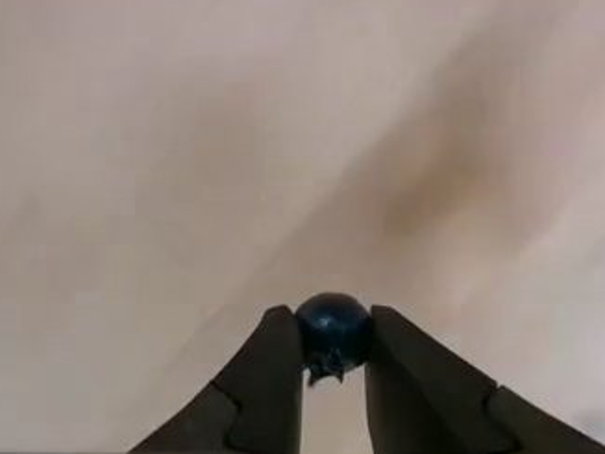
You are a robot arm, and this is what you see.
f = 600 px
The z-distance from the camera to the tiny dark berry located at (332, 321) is 98 millimeters.
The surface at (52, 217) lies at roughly 127 millimeters from the camera.
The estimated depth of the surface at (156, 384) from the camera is 138 millimeters.
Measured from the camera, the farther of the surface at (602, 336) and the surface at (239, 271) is the surface at (602, 336).
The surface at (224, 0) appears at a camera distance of 129 millimeters.
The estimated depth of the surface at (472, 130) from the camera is 147 millimeters.
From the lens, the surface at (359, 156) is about 141 millimeters away.
